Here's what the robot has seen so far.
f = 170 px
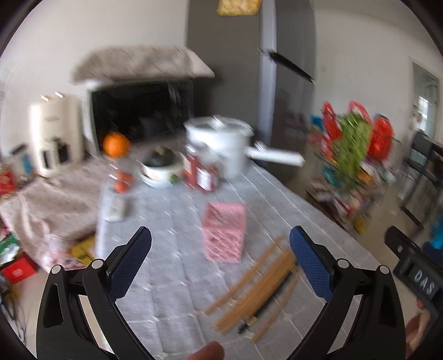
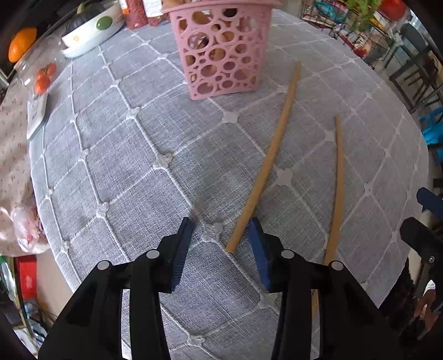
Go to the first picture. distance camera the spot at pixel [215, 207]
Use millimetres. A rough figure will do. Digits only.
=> 341
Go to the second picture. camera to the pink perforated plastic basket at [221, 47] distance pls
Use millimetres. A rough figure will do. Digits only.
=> 98
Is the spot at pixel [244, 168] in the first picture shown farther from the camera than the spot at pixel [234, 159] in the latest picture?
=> Yes
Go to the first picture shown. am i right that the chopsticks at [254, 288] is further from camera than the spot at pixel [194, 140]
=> No
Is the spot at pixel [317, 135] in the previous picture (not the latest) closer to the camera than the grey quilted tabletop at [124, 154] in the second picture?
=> No
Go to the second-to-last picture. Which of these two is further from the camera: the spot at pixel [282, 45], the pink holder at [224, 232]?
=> spot at pixel [282, 45]
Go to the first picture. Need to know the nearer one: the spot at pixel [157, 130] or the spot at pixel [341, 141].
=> spot at pixel [341, 141]
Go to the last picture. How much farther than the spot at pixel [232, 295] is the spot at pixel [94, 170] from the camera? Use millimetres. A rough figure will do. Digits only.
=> 26
